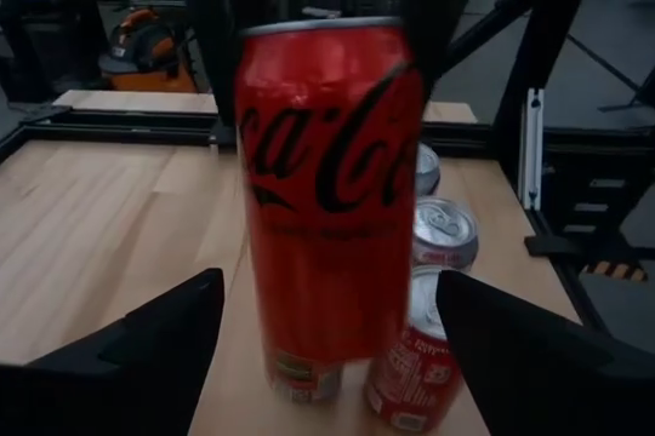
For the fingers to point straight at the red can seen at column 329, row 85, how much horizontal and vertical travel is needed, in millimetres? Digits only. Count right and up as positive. [-1, +54]
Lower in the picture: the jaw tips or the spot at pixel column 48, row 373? the spot at pixel column 48, row 373
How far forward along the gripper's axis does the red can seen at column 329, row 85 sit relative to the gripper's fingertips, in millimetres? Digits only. 25
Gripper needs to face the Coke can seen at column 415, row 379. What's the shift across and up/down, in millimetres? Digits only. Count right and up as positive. [+60, -116]
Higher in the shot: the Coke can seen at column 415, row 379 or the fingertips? the fingertips
